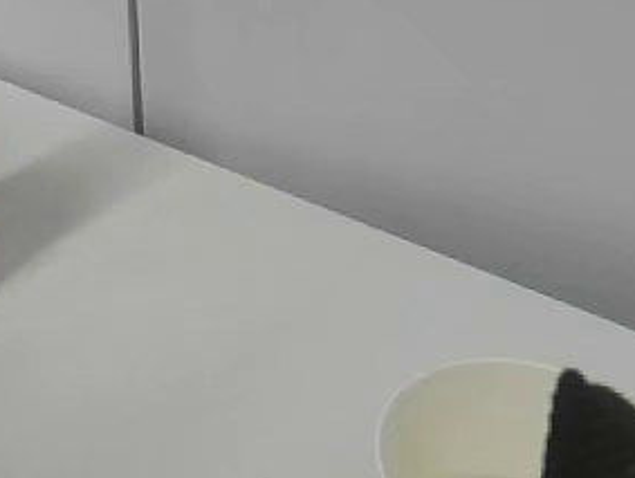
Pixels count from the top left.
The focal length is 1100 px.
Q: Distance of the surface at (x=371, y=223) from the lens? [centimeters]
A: 55.4 cm
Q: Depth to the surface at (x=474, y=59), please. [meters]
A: 0.481 m
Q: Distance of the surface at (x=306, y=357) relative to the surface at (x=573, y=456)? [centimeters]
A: 33.1 cm
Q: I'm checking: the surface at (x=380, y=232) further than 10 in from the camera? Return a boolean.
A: true
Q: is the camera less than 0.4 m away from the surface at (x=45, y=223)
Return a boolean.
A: false
